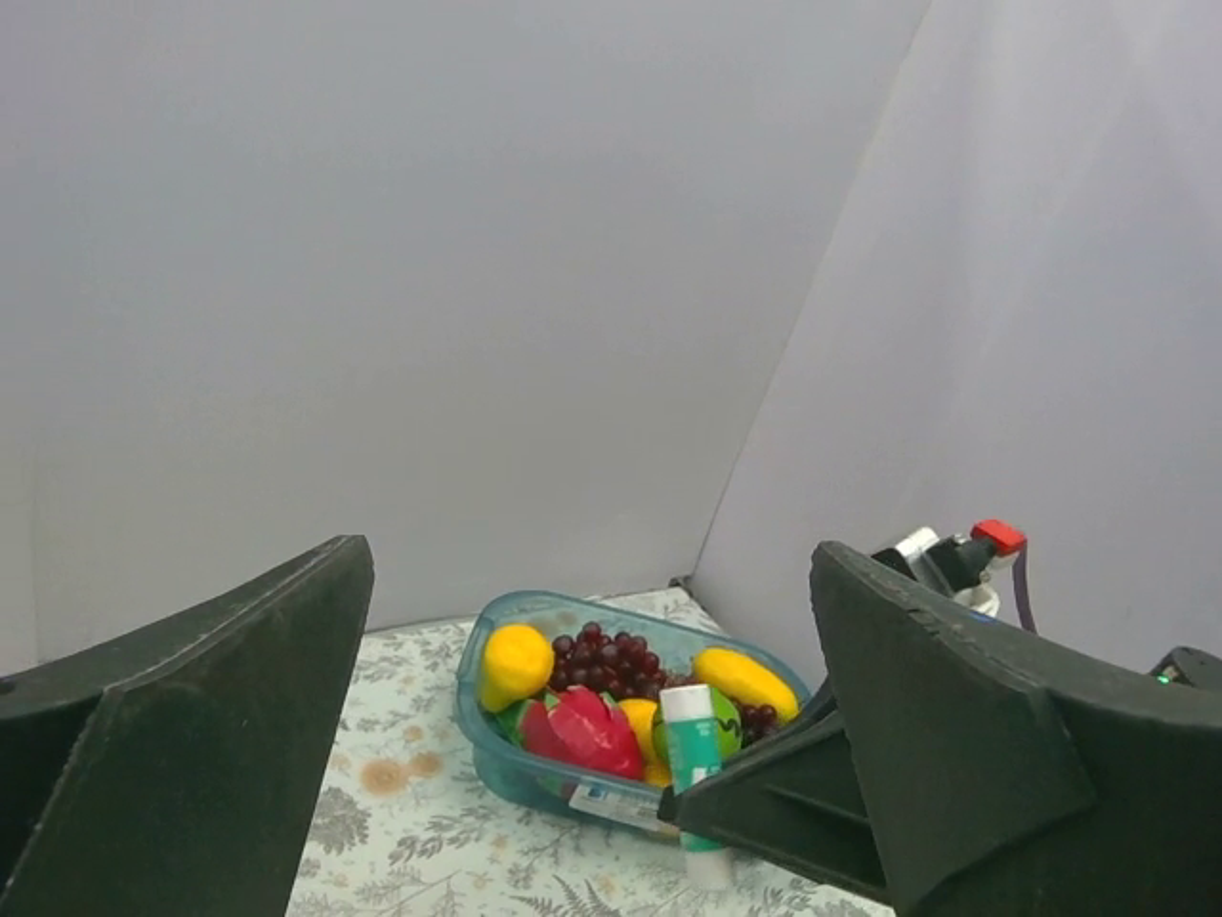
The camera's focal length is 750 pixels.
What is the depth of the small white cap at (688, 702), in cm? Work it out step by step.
Physical span ≈ 2.1 cm
Edge pixels: (660, 706), (711, 700)
Span in the image = √((711 − 660)² + (706 − 700)²) = 51 px
Distance from the camera = focal length × physical span / span in the image = 750 × 2.1 / 51 = 30.9 cm
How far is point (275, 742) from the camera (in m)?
0.107
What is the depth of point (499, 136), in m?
0.647
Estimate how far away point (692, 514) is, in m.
1.058
